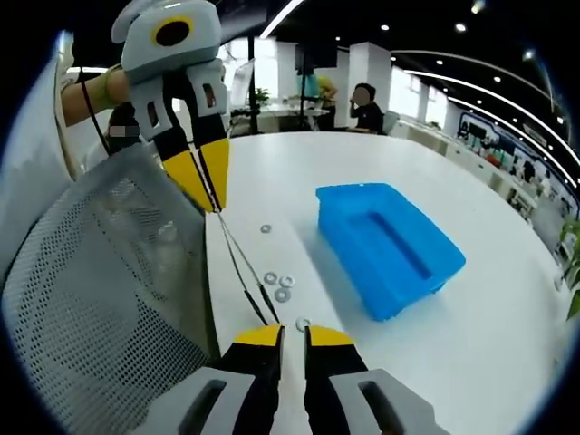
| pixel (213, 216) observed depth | 0.274 m |
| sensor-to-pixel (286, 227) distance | 0.258 m |
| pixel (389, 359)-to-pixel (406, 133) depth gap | 2.214 m |
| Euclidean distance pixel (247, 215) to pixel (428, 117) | 6.616 m |
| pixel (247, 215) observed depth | 0.278 m |
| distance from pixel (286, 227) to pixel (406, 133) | 3.160 m |
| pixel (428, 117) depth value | 3.978 m |
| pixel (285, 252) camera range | 0.224 m |
